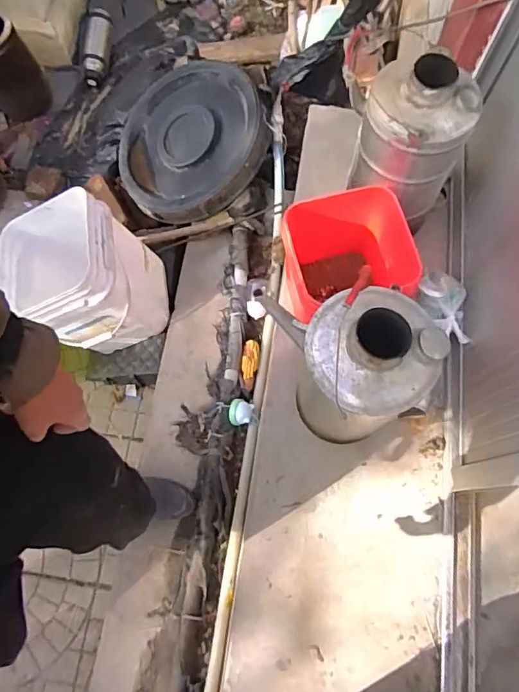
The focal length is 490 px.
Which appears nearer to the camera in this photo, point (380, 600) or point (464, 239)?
point (380, 600)

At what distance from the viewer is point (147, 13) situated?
1900 mm

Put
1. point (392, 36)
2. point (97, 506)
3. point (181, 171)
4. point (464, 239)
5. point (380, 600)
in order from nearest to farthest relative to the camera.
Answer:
point (97, 506) < point (380, 600) < point (464, 239) < point (181, 171) < point (392, 36)

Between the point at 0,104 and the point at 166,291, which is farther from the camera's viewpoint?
the point at 0,104

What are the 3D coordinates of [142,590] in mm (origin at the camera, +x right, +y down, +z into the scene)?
(-279, 585, 1182)

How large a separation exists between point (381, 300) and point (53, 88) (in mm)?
1684

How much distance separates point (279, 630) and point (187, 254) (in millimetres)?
997

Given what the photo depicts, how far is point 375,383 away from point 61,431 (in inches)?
18.07

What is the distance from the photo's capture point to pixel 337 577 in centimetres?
102.5

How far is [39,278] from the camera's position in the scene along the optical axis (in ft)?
4.387

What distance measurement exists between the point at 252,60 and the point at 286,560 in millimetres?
1710

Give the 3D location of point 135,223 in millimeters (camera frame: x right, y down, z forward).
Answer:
(-405, -401, 1617)

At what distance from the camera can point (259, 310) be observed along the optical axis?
1344 mm

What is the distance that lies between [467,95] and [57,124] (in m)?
1.454

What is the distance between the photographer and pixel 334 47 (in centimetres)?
128.5

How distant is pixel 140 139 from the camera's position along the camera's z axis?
1565 millimetres

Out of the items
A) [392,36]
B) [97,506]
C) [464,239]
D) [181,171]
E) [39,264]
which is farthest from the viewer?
[392,36]

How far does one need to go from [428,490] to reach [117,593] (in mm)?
771

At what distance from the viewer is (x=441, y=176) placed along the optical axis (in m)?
1.025

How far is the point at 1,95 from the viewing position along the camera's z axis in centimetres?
169.5

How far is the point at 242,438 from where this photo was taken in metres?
1.294

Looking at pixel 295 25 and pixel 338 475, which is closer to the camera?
pixel 338 475

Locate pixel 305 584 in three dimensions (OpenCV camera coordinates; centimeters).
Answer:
(9.6, 49.8, 103.0)
